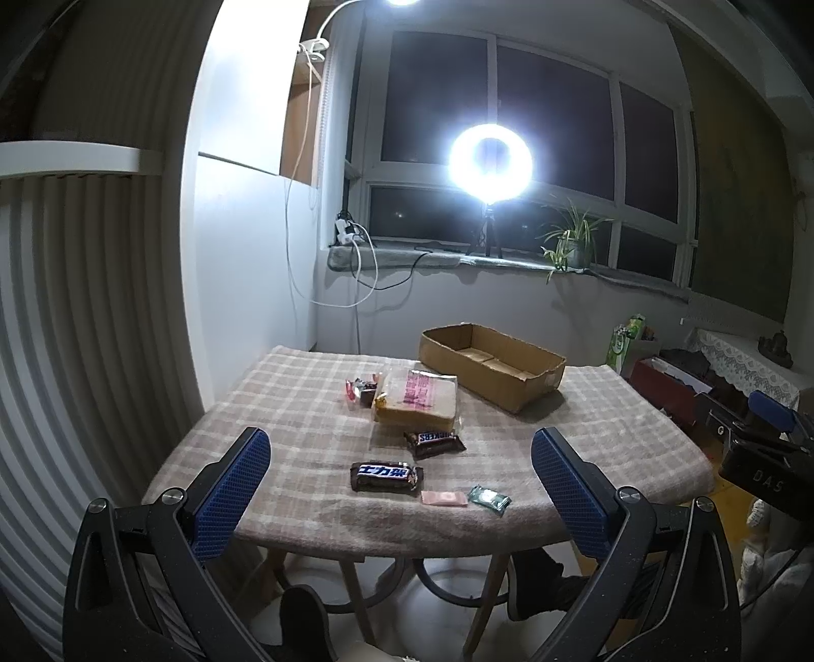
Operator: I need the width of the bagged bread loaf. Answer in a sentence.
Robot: To grasp the bagged bread loaf, the gripper must open about 10.4 cm.
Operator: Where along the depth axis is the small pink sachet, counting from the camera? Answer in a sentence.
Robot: From the viewpoint of this photo, the small pink sachet is 29.7 cm away.
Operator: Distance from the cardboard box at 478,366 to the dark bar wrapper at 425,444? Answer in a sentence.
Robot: The distance separating the dark bar wrapper at 425,444 and the cardboard box at 478,366 is roughly 18.4 cm.
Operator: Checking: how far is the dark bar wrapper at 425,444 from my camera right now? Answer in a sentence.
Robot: The dark bar wrapper at 425,444 is at a depth of 36.7 cm.
